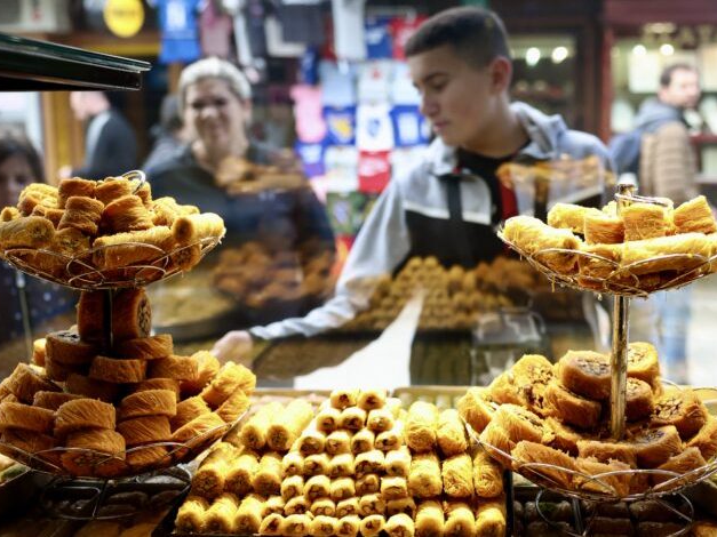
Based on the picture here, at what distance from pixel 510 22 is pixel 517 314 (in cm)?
125

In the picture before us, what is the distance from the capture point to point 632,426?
1645 millimetres

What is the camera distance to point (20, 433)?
169cm

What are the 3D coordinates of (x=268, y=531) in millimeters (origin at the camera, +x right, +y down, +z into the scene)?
(-171, 498, 1633)

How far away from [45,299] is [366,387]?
8.44 feet

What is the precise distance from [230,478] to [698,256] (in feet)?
3.20

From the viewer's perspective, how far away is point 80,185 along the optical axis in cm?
170

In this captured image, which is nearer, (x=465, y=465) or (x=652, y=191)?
(x=465, y=465)

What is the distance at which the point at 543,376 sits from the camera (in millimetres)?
1793

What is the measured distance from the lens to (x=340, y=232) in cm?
383

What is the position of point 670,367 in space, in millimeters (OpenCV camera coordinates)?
(1439, 456, 3972)

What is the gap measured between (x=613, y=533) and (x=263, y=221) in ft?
8.09

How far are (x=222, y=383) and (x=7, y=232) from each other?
21.8 inches

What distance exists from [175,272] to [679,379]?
2.95 metres

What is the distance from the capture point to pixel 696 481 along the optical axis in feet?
5.10

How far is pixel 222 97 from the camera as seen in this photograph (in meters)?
3.81

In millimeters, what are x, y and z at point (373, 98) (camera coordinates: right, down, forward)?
(64, -734, 3734)

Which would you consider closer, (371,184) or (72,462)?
(72,462)

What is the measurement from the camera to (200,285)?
384cm

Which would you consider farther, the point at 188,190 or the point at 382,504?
the point at 188,190

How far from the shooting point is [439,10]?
3639 millimetres
